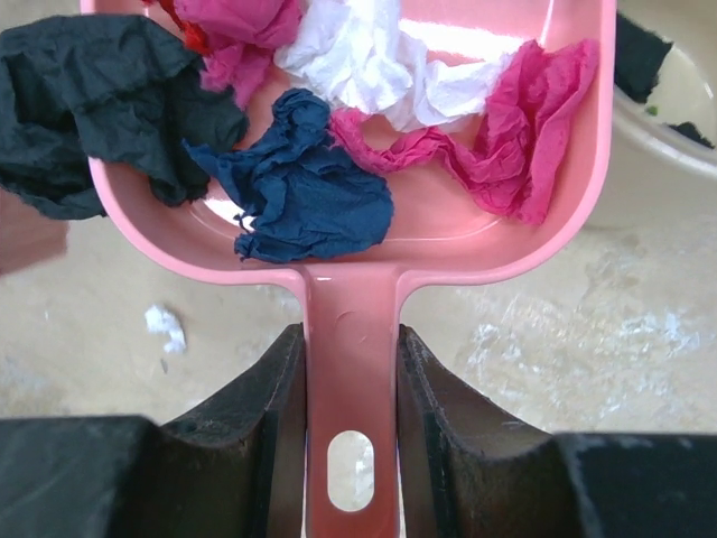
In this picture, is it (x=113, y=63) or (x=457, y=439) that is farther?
(x=113, y=63)

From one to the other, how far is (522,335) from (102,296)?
43.0 cm

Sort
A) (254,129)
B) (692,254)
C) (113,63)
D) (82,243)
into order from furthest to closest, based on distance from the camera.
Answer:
(82,243) > (692,254) > (254,129) > (113,63)

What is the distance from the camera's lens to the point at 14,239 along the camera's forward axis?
0.36 metres

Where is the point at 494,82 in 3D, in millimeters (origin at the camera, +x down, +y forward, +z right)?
(-50, 130, 36)

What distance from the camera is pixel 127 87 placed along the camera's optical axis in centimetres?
12.3

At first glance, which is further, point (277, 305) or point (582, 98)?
point (277, 305)

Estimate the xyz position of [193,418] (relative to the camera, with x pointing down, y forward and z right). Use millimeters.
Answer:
(24, 77, -26)

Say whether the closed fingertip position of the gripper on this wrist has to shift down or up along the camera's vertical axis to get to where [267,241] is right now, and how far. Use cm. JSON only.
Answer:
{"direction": "up", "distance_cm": 3.6}

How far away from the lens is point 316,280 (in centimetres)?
13.1

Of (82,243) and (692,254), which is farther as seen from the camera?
(82,243)

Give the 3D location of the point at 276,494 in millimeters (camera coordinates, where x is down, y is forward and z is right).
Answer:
(33, 71, -12)

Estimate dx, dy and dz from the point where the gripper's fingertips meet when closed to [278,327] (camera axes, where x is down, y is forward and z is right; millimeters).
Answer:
(31, 337, -78)

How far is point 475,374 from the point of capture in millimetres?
457

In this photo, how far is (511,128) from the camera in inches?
5.18

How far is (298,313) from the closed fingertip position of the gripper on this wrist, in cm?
34.1

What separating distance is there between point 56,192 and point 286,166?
0.07 m

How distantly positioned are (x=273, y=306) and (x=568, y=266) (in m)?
0.28

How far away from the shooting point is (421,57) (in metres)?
0.13

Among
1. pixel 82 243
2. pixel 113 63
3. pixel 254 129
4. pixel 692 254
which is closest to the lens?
pixel 113 63

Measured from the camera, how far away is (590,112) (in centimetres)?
12.9

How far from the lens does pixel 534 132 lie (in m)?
0.13

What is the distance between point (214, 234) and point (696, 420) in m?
0.47

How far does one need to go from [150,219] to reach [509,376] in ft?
1.28

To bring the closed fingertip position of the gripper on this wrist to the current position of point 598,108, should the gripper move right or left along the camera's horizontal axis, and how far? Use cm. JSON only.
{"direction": "right", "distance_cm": 6.5}

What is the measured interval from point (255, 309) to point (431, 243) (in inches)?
14.29

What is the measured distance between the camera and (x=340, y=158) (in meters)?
0.14
